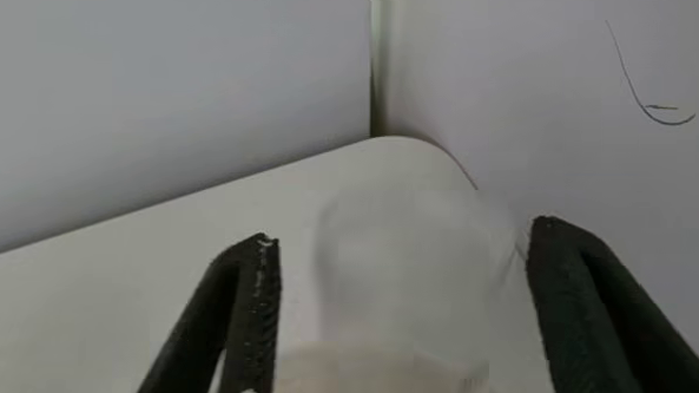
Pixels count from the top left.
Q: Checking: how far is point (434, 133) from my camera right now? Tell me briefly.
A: Close to 314 millimeters.
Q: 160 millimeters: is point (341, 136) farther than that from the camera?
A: yes
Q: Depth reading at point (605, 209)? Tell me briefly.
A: About 213 millimeters from the camera.
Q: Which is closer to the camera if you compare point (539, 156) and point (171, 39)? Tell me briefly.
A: Closer: point (539, 156)
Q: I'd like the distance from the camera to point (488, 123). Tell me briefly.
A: Point (488, 123) sits about 265 millimeters away.
